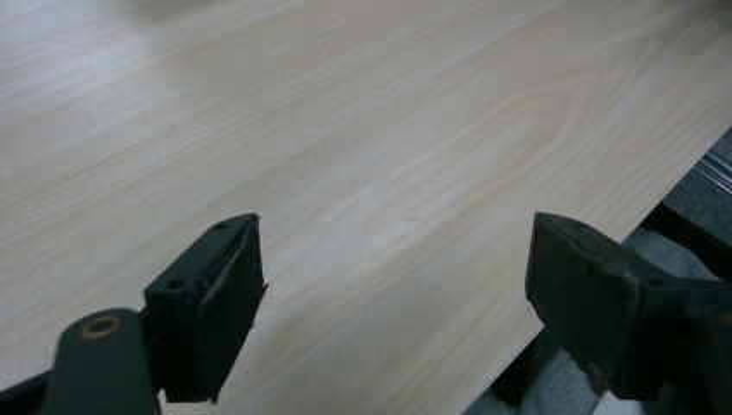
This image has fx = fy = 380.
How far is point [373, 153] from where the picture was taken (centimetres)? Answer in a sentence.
In camera coordinates, point [373, 153] has a depth of 15.9 centimetres.
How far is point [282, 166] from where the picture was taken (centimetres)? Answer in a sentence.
In camera coordinates, point [282, 166] has a depth of 15.1 centimetres.
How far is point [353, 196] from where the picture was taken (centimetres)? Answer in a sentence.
In camera coordinates, point [353, 196] has a depth of 14.8 centimetres.
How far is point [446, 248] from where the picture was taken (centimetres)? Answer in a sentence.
In camera coordinates, point [446, 248] has a depth of 14.2 centimetres.
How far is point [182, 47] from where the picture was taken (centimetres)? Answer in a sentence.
In camera coordinates, point [182, 47] has a depth of 17.6 centimetres.
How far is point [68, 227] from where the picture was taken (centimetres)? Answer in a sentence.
In camera coordinates, point [68, 227] has a depth of 13.0 centimetres.
